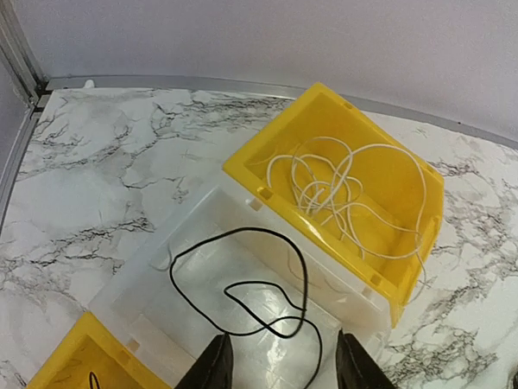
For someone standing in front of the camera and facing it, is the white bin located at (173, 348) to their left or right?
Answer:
Right.
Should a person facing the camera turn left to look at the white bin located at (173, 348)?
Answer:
No.
